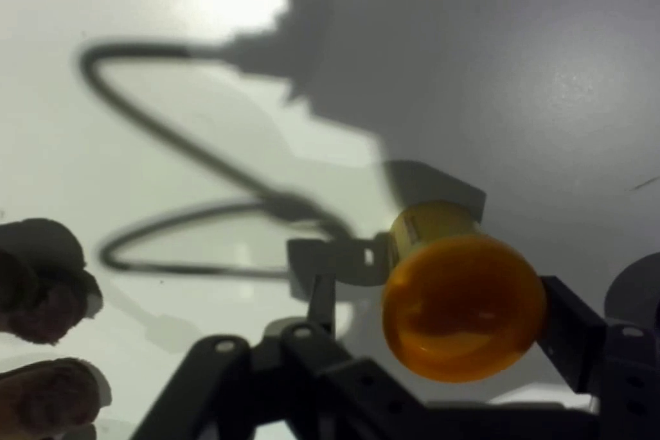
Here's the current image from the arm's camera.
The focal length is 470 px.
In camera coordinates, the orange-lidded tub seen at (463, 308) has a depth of 14.7 centimetres.
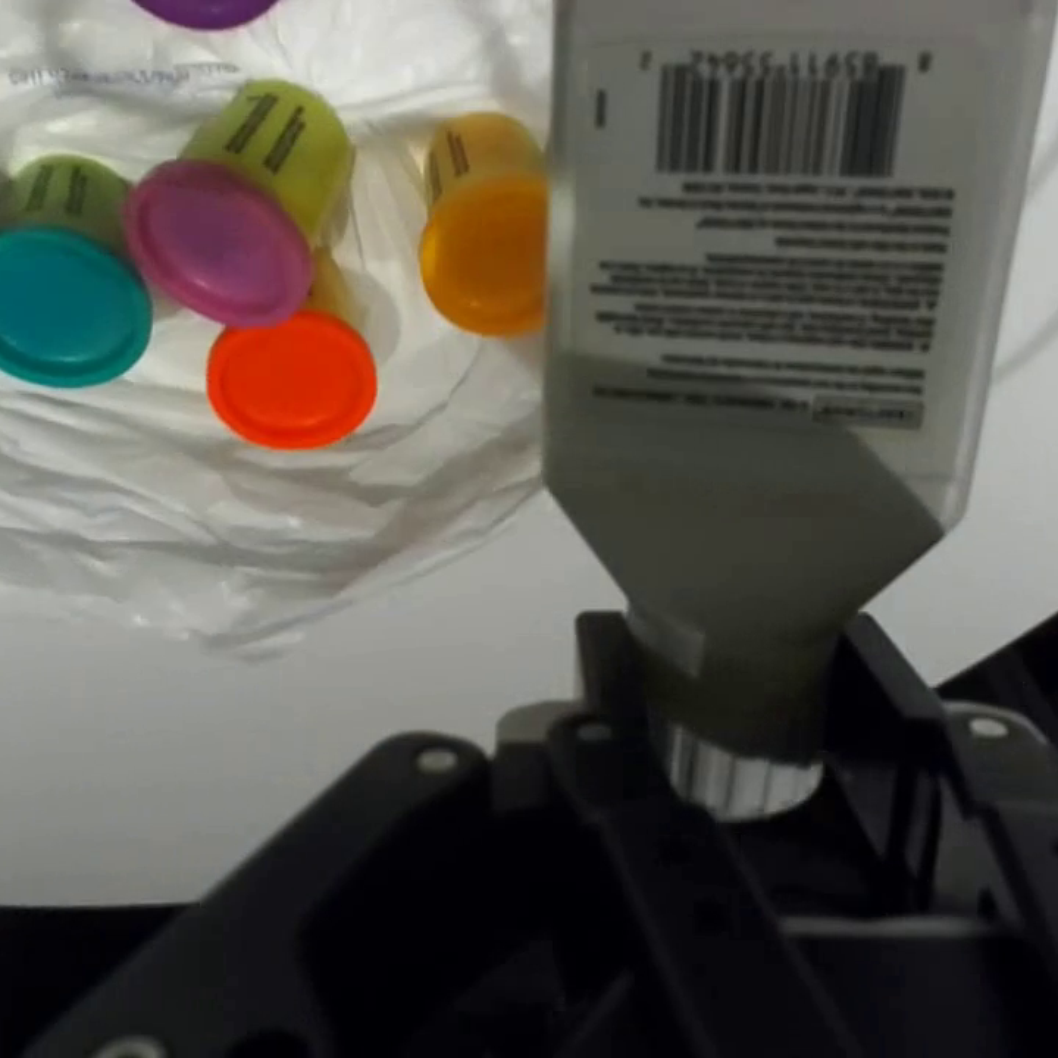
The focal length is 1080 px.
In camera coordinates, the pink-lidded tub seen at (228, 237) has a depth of 28.4 centimetres.
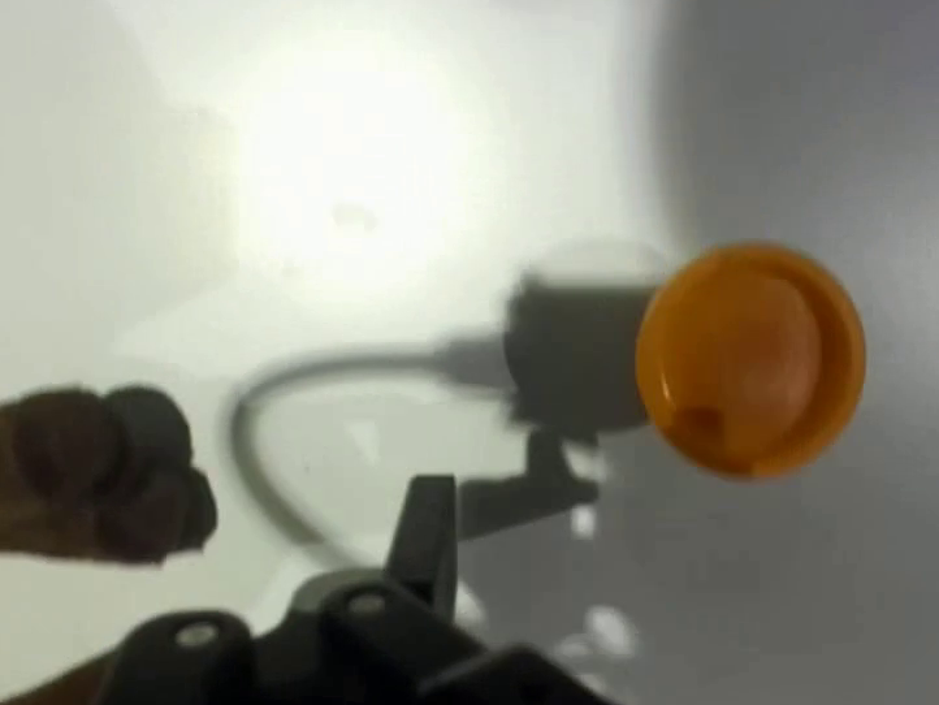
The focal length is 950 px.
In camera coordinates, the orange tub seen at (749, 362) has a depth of 21.1 centimetres.
